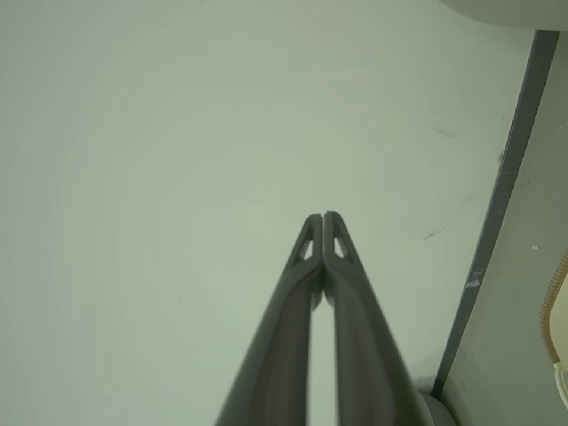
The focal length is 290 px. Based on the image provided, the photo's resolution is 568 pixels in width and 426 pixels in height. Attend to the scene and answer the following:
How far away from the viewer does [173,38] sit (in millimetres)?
438

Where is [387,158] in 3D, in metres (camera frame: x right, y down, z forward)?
(0.203, -0.106, 0.557)

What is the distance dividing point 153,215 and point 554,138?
76.6 centimetres

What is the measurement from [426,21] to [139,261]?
71.9cm

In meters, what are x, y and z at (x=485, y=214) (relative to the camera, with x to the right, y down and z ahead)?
(0.463, 0.004, 0.635)

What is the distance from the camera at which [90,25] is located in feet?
1.39

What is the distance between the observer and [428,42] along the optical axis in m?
0.44

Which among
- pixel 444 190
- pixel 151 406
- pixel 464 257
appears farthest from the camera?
pixel 151 406

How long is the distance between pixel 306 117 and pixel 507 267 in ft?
1.92

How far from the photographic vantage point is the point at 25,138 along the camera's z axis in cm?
51.0

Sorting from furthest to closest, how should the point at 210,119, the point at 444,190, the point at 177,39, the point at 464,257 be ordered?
the point at 464,257 → the point at 444,190 → the point at 210,119 → the point at 177,39

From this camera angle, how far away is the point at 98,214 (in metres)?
0.61

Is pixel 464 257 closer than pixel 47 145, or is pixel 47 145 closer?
pixel 47 145

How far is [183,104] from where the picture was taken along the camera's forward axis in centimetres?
49.2

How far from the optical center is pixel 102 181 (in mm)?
566

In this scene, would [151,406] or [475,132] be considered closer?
[475,132]

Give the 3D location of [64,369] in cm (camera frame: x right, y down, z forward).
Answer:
(-66.4, 47.4, 91.8)

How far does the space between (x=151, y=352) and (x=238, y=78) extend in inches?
31.79

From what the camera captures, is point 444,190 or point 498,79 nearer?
point 498,79

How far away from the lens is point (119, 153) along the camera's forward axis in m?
0.54

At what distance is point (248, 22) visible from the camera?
428 mm

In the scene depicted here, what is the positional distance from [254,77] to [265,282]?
0.47 metres

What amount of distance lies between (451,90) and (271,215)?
411mm
